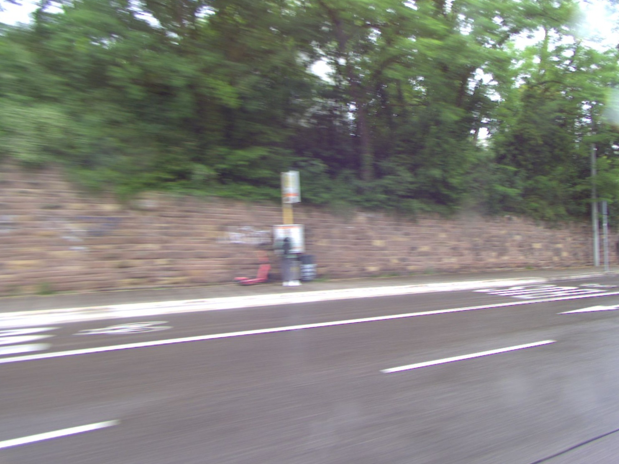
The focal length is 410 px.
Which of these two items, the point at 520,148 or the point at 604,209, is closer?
the point at 520,148

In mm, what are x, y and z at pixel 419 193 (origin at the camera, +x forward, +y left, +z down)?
(16484, -4504, -1521)

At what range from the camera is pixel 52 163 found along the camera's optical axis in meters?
11.1

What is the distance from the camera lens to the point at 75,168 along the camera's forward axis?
1128 cm

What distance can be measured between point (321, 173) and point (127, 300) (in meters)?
7.28

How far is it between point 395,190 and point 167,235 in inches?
310

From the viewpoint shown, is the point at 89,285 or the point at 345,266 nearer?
the point at 89,285

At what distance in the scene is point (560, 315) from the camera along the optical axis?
25.9 ft

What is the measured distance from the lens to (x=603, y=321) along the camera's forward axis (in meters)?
7.15

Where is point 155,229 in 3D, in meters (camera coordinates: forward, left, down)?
(12.02, 4.30, -0.06)

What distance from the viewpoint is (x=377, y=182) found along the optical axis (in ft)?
49.9

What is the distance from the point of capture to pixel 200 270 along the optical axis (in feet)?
41.0

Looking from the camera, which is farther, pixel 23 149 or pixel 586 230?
pixel 586 230

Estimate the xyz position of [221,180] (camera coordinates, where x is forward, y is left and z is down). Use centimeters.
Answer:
(1368, 285, -161)

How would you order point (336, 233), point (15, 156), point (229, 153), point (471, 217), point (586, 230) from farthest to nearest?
point (586, 230) → point (471, 217) → point (336, 233) → point (229, 153) → point (15, 156)

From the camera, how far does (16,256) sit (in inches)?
420

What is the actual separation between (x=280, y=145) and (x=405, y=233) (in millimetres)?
5786

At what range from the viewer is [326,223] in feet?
47.2

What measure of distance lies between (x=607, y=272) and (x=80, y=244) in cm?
2016

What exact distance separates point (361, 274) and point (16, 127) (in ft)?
35.0

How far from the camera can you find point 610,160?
2169 cm

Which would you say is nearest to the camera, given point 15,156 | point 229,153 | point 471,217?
point 15,156

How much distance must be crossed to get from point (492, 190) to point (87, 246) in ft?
56.2
